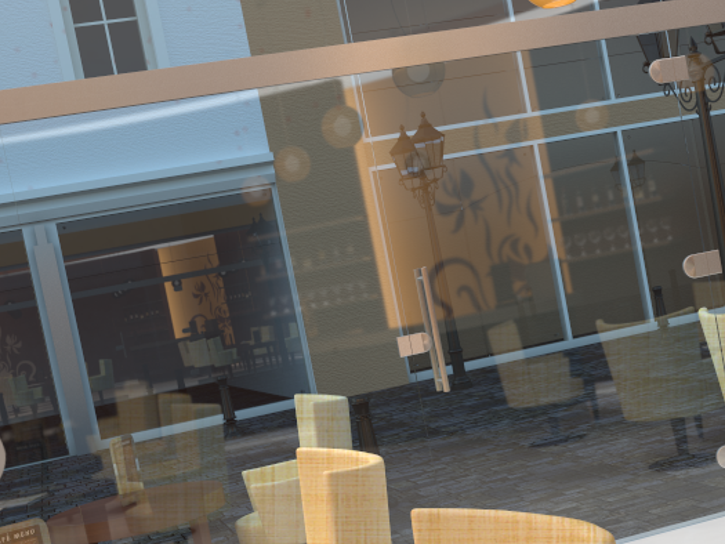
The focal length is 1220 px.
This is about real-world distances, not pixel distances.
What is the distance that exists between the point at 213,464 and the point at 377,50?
208 cm

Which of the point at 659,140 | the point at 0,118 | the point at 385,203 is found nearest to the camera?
the point at 0,118

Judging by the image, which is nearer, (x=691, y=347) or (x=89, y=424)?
(x=89, y=424)

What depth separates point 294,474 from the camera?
5.65 m

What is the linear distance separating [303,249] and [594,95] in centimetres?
168

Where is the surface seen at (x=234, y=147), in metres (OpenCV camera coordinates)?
(-0.58, -0.57, 5.68)

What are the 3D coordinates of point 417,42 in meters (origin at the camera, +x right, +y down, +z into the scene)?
(0.26, -1.09, 5.92)

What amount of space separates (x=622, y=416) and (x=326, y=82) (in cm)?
220

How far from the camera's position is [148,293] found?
18.2ft

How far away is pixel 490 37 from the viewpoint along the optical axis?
6.01 m

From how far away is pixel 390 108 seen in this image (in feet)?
19.3

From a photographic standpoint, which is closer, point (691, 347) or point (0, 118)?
point (0, 118)

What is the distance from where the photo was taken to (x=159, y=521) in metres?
5.48

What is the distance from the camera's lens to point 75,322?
545 cm

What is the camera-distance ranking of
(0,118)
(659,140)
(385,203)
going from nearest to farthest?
(0,118) → (385,203) → (659,140)

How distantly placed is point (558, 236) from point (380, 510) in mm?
2740

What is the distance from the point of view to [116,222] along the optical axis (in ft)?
18.1

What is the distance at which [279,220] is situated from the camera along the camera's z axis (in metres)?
5.71

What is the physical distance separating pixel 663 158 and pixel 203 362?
8.33ft

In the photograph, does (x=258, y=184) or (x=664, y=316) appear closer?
(x=258, y=184)

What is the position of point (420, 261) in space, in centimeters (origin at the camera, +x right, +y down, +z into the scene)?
(28, -5, 586)

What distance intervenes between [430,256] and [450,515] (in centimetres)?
335

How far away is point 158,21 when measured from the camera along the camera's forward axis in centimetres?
563
